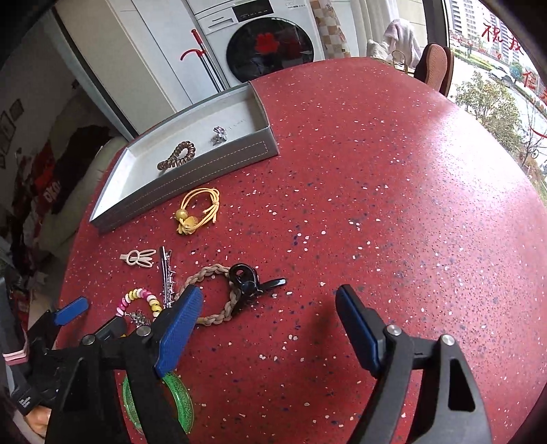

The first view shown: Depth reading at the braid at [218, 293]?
155 millimetres
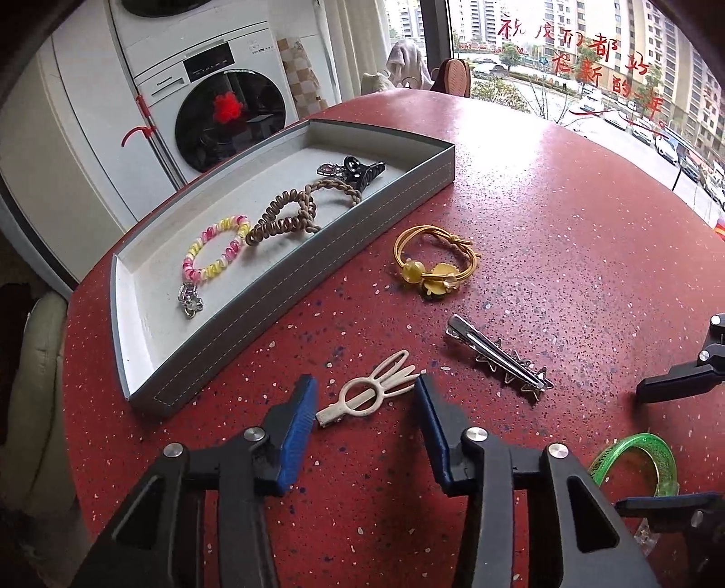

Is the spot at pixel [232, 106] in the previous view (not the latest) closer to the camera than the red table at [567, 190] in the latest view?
No
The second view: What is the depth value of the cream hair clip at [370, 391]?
126 millimetres
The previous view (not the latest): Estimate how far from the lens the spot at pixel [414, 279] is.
114 millimetres
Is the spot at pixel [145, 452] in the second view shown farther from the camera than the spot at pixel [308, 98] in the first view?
No
